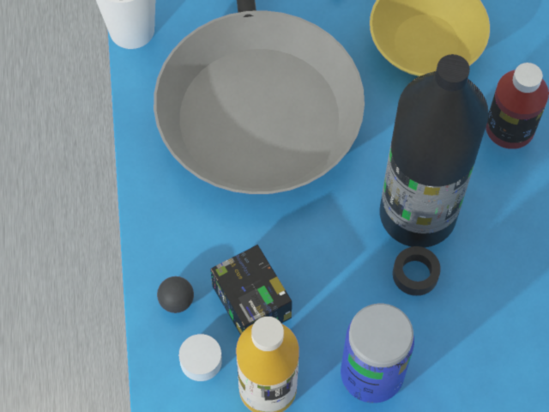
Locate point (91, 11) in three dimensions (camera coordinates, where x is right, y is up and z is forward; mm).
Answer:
(-351, 372, 2489)

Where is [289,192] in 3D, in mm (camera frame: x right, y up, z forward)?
(17, 15, 1477)

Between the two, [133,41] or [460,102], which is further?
[133,41]

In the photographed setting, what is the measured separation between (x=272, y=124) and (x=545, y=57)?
13.36 inches

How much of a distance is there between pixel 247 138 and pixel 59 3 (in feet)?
3.642

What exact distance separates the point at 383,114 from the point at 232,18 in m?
0.210

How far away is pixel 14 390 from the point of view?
2.169 m

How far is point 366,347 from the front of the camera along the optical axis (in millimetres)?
1262

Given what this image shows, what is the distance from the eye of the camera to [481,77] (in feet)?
5.059

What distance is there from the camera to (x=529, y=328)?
1408mm

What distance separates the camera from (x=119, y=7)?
1.460 meters

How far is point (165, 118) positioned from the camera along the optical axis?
148.1 cm

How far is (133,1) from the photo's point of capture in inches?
57.15

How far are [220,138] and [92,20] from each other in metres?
1.057

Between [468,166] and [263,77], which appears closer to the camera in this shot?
[468,166]

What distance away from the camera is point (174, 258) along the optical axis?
4.730ft

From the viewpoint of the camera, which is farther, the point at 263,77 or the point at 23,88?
the point at 23,88
